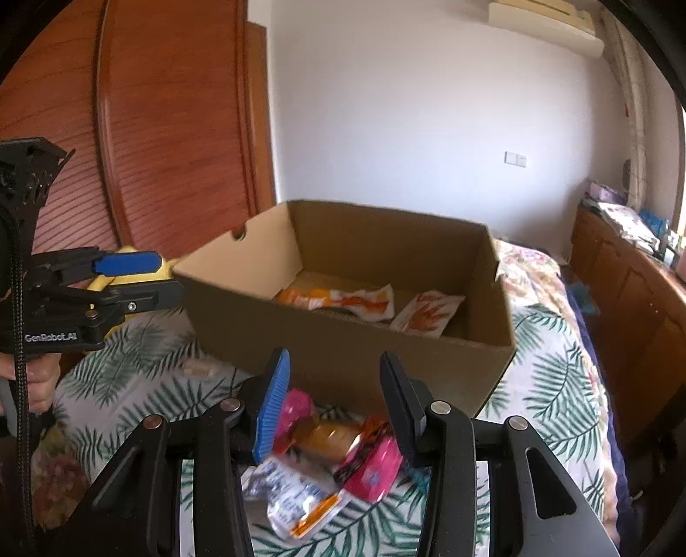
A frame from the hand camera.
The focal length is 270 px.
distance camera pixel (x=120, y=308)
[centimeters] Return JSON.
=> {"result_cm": 10.9}
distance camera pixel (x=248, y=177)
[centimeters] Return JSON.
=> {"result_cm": 118.7}
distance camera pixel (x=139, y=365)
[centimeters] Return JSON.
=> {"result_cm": 26.4}
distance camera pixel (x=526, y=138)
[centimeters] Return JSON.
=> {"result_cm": 135.8}
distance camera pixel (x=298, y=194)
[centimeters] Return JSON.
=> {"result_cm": 227.5}
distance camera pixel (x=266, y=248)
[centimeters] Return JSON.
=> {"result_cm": 37.1}
